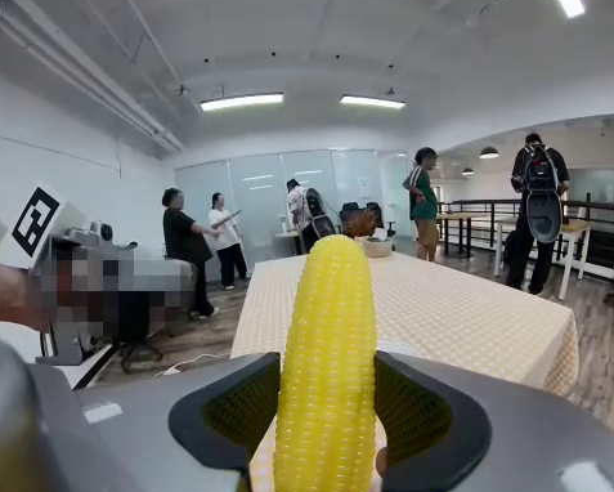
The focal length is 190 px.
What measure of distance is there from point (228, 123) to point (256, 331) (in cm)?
428.0

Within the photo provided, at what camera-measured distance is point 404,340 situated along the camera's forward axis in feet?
1.121

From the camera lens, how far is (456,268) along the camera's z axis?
2.295m

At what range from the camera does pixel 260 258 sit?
13.079 feet

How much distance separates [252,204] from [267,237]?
2.393ft

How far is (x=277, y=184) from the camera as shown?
386.5 cm

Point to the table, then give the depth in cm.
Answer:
(469,314), 36.2 cm

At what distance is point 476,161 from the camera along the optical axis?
3.983 meters

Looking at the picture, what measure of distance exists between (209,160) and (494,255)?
5.579 m

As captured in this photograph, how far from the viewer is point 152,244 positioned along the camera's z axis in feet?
8.969

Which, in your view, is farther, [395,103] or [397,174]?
[397,174]

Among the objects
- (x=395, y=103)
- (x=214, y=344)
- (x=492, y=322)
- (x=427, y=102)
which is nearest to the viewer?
(x=492, y=322)

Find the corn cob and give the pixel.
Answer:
[325, 372]

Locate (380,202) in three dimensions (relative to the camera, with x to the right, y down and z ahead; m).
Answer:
(1.720, -1.035, 4.335)

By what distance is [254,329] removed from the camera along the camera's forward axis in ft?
1.600

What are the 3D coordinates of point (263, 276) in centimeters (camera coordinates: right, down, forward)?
(-21.6, 14.7, 94.1)

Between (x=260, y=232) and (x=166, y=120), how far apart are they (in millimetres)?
3022

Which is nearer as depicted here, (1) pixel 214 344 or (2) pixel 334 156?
(1) pixel 214 344

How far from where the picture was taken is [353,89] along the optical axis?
3377mm
